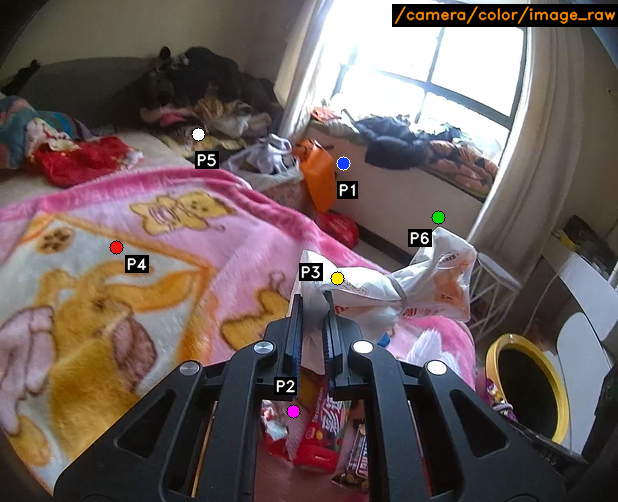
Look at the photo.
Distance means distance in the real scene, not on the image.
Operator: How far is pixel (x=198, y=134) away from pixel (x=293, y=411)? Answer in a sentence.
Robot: Pixel (x=293, y=411) lies at a distance from pixel (x=198, y=134) of about 1584 mm.
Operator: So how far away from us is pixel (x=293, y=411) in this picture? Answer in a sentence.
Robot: The camera is separated from pixel (x=293, y=411) by 175 mm.
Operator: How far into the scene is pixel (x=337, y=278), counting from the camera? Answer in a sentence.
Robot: Seen from the camera, pixel (x=337, y=278) lies at a depth of 116 mm.
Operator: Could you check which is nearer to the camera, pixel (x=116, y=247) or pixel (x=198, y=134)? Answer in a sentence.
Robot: Of pixel (x=116, y=247) and pixel (x=198, y=134), the camera is closer to pixel (x=116, y=247).
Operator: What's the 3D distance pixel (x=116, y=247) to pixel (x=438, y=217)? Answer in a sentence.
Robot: The direct distance between pixel (x=116, y=247) and pixel (x=438, y=217) works out to 1548 mm.
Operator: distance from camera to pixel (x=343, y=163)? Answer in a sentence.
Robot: From the viewpoint of this photo, pixel (x=343, y=163) is 1617 mm away.
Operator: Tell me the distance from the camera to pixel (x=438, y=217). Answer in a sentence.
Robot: From where the picture was taken, pixel (x=438, y=217) is about 1340 mm away.
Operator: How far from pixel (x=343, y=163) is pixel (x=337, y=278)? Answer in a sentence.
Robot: A string stretched from pixel (x=337, y=278) to pixel (x=343, y=163) would measure 1636 mm.
